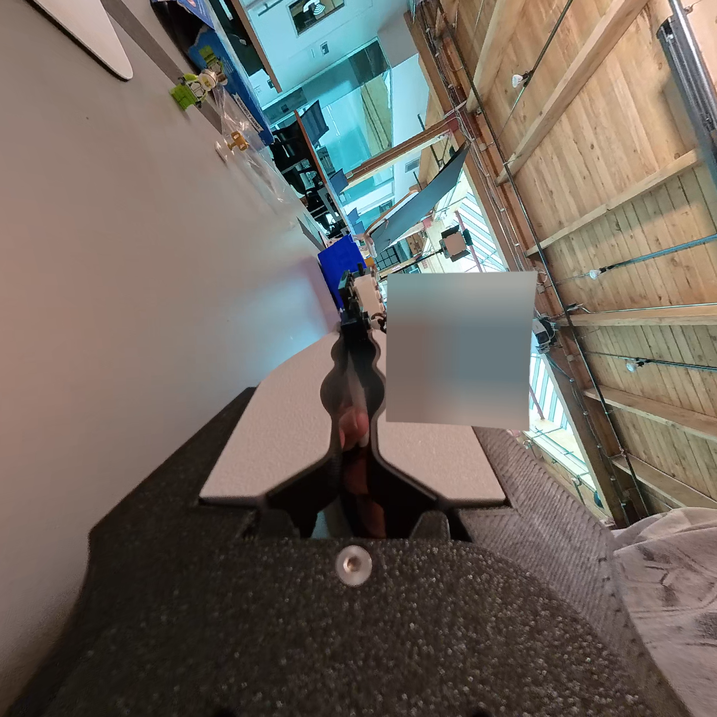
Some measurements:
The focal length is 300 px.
Seen from the camera, of the lime-green minifigure at (195, 85) and the grey table at (135, 272) the further one is the lime-green minifigure.
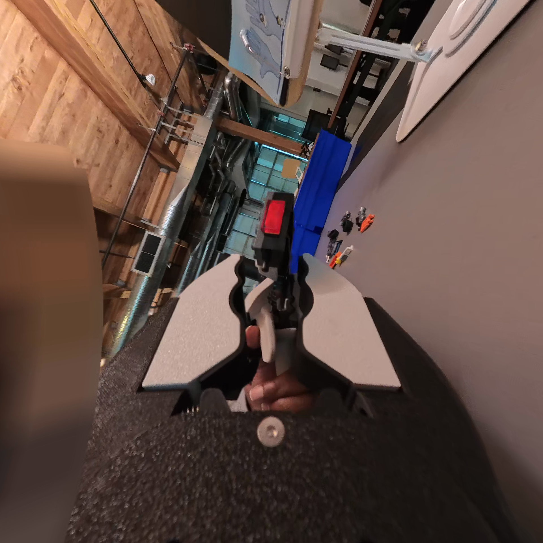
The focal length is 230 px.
Seen from the camera, of the blue bin at (317, 191) and the red-topped lego assembly at (273, 226) the further one is the blue bin.
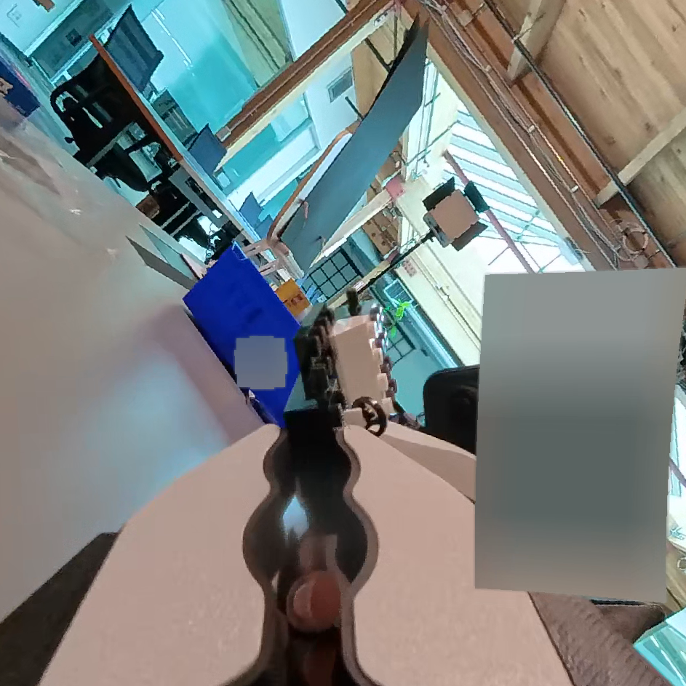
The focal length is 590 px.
Seen from the camera, of the small black-and-white lego assembly at (345, 366) and the spot at (324, 185) the further one is the spot at (324, 185).
